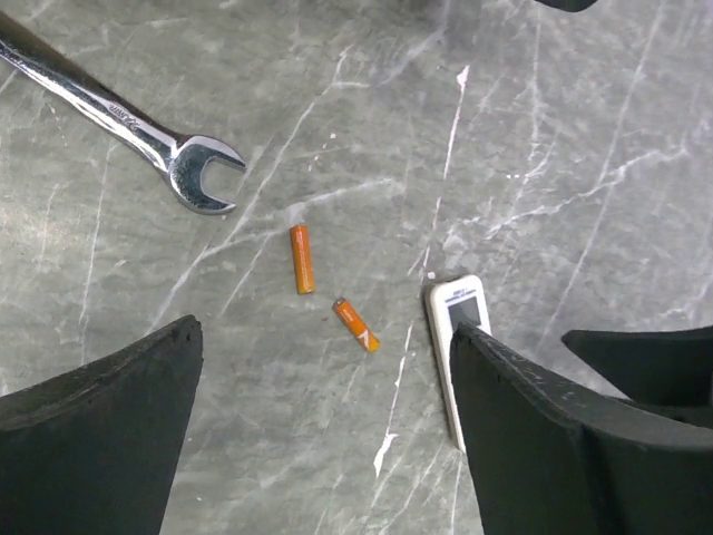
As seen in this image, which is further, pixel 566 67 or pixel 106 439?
pixel 566 67

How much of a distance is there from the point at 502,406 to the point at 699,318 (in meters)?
0.635

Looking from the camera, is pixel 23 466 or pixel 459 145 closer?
pixel 23 466

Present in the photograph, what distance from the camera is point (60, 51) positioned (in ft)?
0.794

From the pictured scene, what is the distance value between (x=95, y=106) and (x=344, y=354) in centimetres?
20.9

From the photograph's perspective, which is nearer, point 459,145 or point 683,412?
point 683,412

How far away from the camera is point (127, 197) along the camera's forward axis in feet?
0.847

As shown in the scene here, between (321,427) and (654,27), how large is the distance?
574mm

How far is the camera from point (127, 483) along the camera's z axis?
9.7 cm

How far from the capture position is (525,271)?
42.8cm

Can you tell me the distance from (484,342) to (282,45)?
0.259 metres

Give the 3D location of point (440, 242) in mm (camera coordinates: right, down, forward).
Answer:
(65, -19, 376)

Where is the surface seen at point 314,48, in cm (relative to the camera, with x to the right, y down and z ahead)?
(-2.8, -14.6, 32.0)

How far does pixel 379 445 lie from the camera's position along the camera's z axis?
1.126ft

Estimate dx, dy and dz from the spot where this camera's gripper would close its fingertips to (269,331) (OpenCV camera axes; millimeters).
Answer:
(-45, 22, 151)

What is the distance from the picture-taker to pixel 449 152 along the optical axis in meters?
0.383

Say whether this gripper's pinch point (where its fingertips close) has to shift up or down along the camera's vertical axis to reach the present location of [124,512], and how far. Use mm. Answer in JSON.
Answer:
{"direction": "down", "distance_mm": 31}

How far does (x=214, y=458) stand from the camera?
281 millimetres

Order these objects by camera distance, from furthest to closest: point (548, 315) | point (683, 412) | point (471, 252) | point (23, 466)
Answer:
point (548, 315) → point (471, 252) → point (683, 412) → point (23, 466)

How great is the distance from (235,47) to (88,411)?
0.265m

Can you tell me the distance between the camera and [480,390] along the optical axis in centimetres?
11.8

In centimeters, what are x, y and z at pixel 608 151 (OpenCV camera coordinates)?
(26.0, -12.0, 49.9)

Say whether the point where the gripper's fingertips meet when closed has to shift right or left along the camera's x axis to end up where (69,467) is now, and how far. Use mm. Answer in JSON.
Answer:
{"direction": "left", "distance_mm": 37}

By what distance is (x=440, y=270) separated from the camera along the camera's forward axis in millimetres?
376

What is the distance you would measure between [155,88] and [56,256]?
106 mm

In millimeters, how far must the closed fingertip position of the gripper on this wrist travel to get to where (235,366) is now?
159

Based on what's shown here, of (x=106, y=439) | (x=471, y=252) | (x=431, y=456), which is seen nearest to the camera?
(x=106, y=439)
